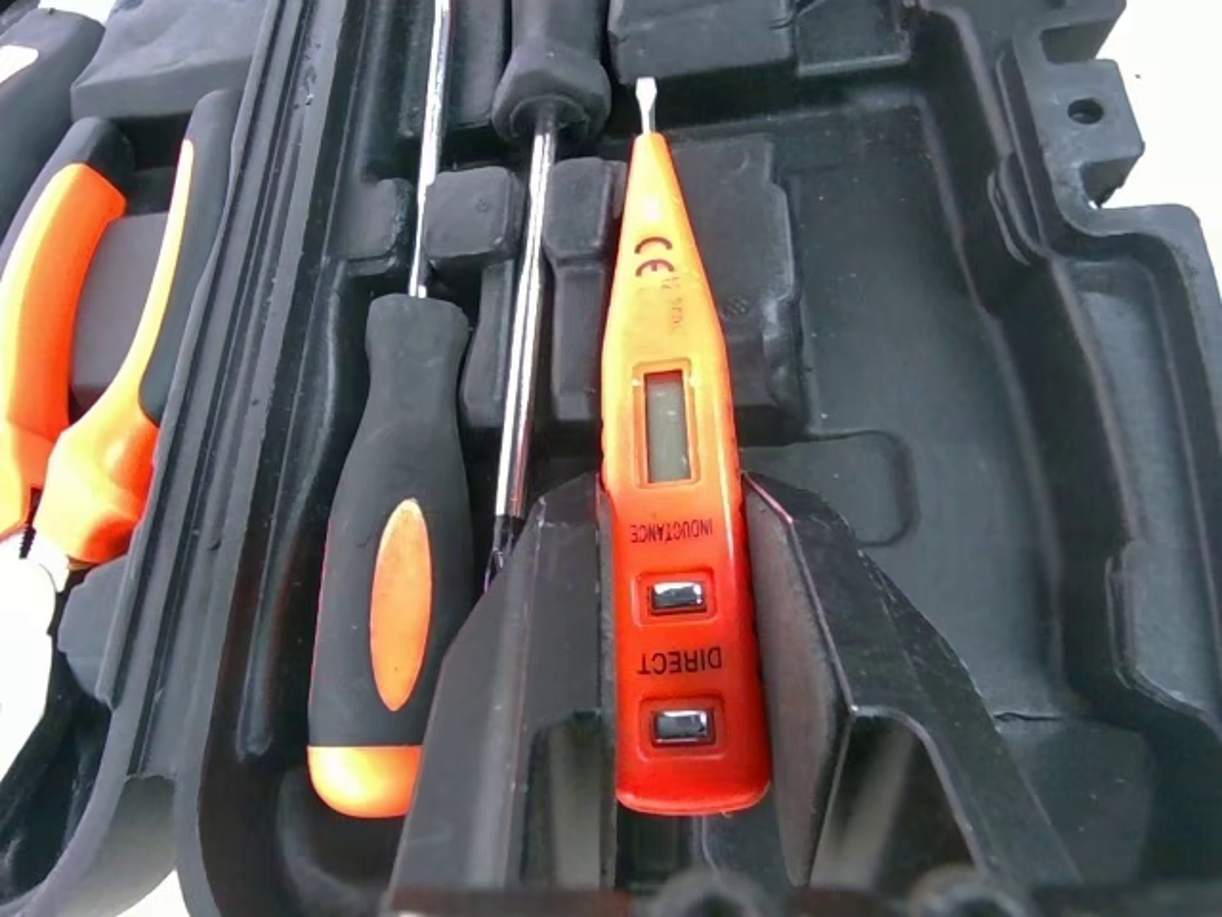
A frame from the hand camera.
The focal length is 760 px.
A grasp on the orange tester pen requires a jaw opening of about 16mm.
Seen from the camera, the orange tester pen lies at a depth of 97mm.
